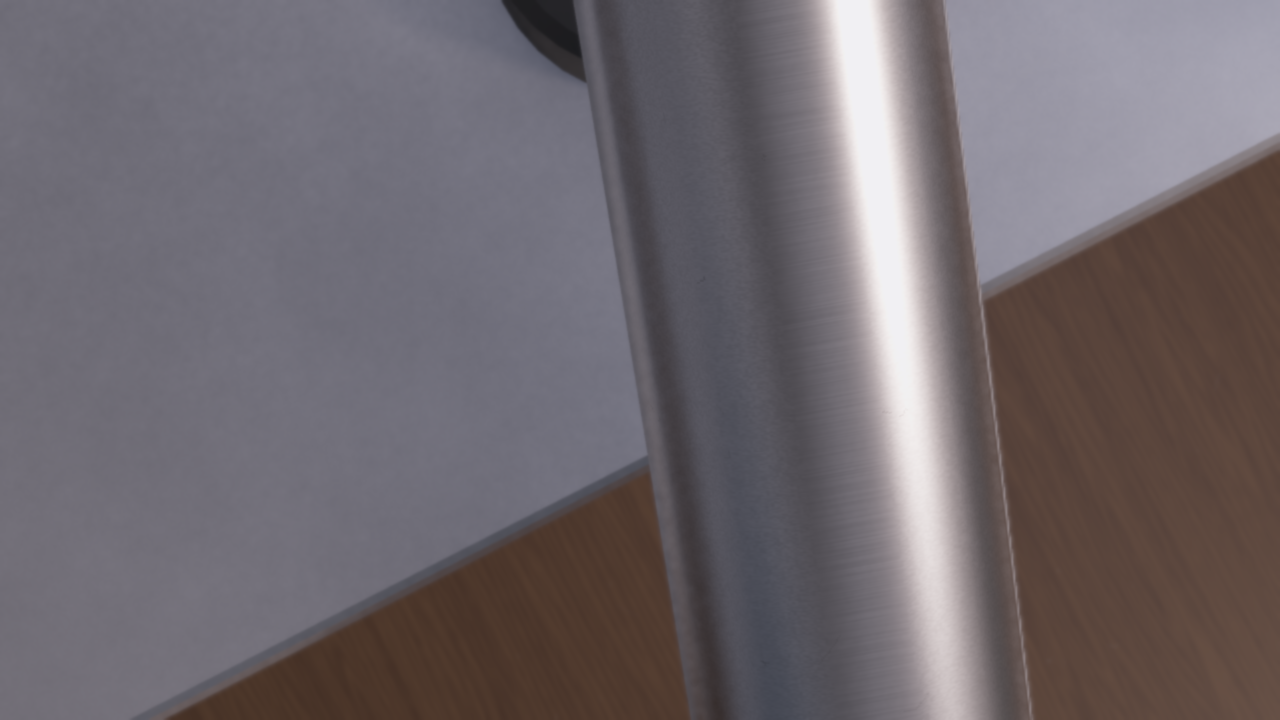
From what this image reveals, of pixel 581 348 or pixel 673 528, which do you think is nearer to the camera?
pixel 673 528

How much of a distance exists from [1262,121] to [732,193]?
1.184 feet

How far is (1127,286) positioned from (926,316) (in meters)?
1.26

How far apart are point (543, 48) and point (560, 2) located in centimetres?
2.3

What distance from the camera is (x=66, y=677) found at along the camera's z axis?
0.71 m

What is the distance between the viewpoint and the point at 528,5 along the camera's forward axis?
2.271ft

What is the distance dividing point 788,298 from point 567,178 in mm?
330

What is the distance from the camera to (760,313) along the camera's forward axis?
1.304 feet

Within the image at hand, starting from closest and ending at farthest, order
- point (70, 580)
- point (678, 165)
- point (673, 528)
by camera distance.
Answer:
point (678, 165), point (673, 528), point (70, 580)

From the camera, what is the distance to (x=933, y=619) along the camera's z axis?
1.360 feet

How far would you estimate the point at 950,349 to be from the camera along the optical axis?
0.41 meters

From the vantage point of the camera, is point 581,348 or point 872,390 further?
point 581,348

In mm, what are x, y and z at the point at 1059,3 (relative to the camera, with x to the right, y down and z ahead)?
(104, -89, 726)

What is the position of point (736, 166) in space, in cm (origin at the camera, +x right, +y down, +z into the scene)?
(1.3, -2.6, 39.1)

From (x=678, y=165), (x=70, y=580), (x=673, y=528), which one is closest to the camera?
(x=678, y=165)

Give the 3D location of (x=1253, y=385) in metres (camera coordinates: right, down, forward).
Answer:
(0.344, 0.014, 1.637)

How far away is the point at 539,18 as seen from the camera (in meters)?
0.69

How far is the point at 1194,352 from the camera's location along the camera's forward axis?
163.9 cm

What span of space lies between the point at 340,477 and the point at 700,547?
0.31m

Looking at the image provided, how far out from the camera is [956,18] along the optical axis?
2.380 ft

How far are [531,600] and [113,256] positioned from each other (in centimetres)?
92.2

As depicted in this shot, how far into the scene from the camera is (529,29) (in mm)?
704
